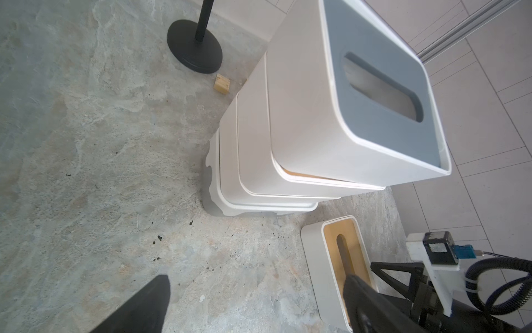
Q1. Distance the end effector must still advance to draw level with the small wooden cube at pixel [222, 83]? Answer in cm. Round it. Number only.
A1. 36

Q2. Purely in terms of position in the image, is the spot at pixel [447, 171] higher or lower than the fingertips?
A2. higher

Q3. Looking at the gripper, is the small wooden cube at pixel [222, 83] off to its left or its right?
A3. left

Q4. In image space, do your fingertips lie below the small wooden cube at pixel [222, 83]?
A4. yes

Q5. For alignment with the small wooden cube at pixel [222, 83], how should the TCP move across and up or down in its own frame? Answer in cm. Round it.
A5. 8 left; 7 up

